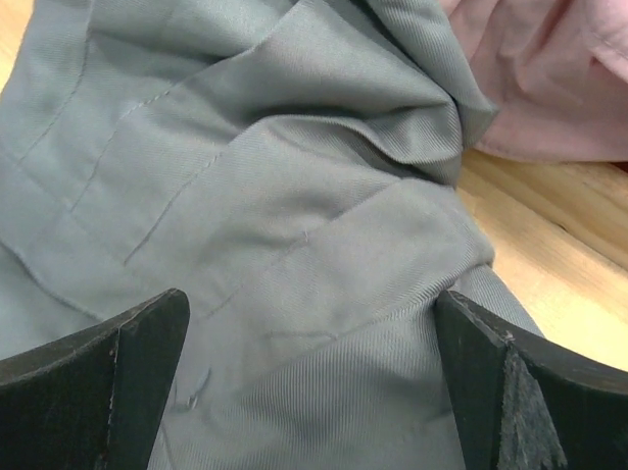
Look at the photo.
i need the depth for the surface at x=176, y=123 about 7.1 in
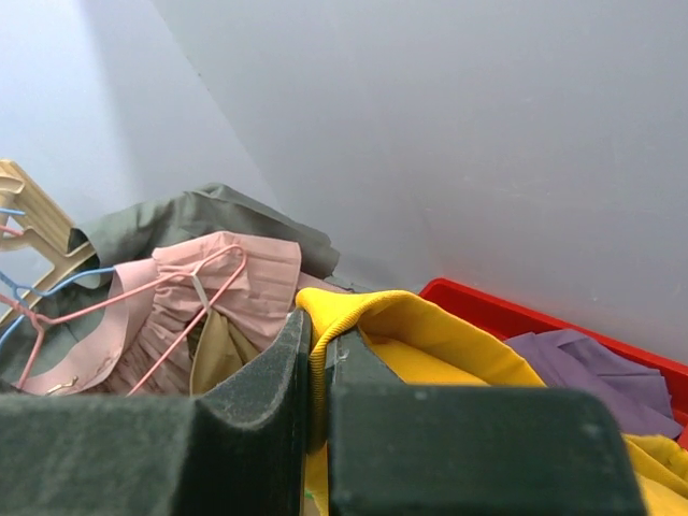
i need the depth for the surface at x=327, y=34 about 24.4 in
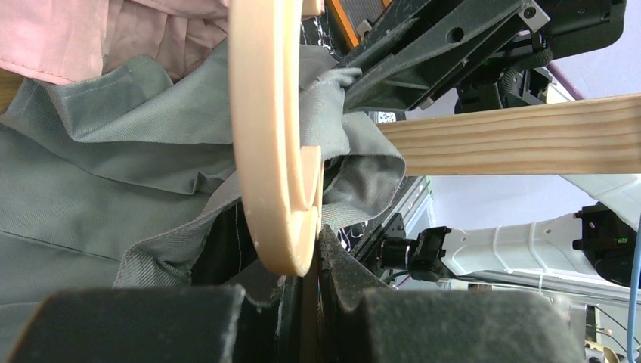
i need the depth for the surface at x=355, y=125 about 6.9 in
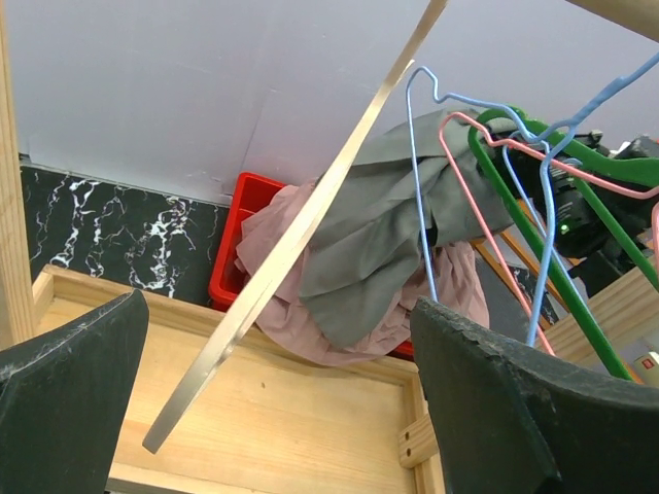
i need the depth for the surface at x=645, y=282 about 15.4 in
